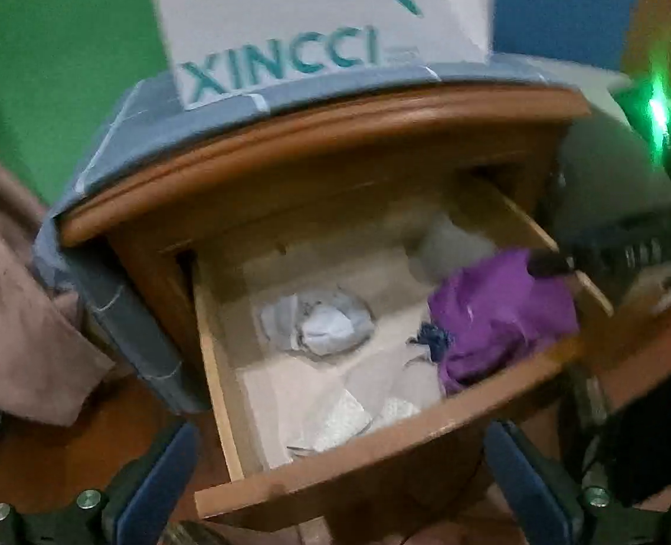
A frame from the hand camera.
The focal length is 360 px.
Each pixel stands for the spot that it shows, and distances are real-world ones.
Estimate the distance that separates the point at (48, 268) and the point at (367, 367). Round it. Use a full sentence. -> The real-world distance between the point at (48, 268) and the point at (367, 367) is approximately 54cm.
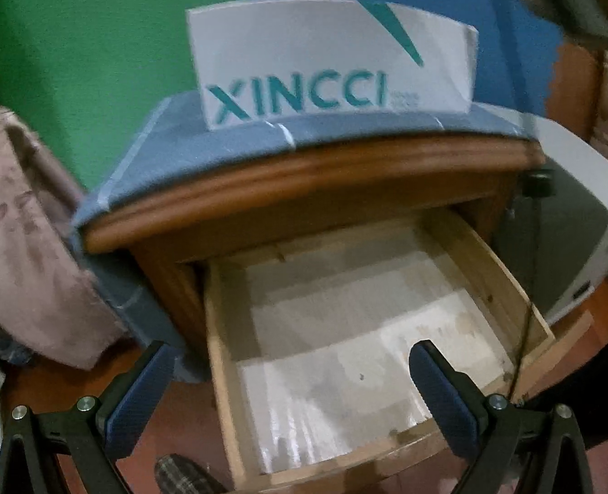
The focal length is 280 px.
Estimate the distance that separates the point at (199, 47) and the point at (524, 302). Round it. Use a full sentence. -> The real-world distance between the point at (199, 47) and the point at (524, 302) is approximately 42cm.
